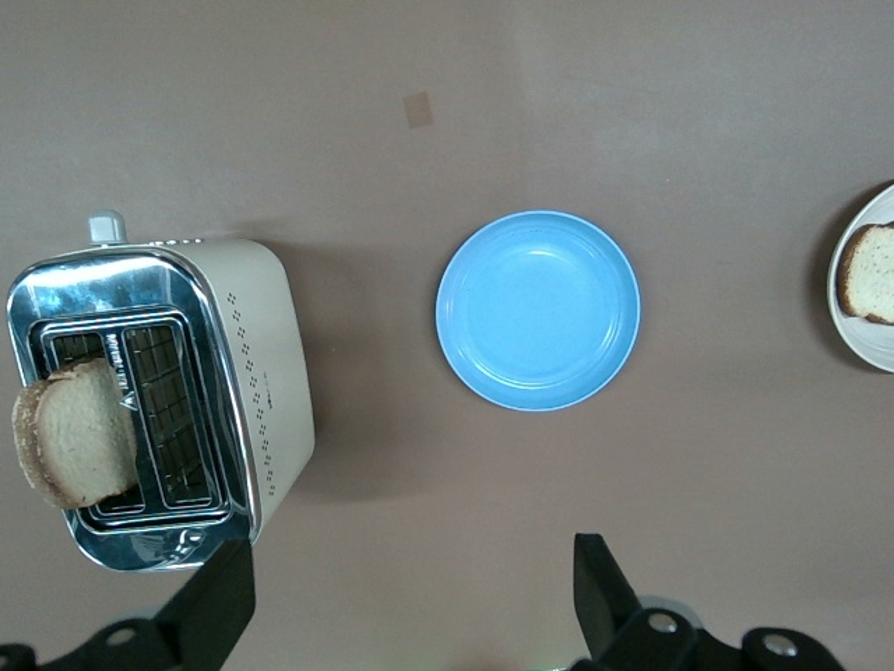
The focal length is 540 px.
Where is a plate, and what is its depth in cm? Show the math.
Location: (538, 294)
Edges: (436, 311), (639, 311)
Apparent size = 639 - 436 = 203 px
True size ≈ 19.8 cm
Distance = focal length * true size / apparent size = 540 * 19.8 / 203 = 52.7 cm
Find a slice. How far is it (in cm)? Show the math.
Location: (76, 441)
Edges: (51, 375), (98, 501)
Apparent size = sqrt((98 - 51)^2 + (501 - 375)^2) = 134 px
True size ≈ 9.5 cm
Distance = focal length * true size / apparent size = 540 * 9.5 / 134 = 38.3 cm
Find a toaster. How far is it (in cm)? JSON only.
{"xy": [190, 320], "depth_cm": 37.4}
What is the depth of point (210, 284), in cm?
38.1
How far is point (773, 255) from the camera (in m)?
0.534
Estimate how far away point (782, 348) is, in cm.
55.3
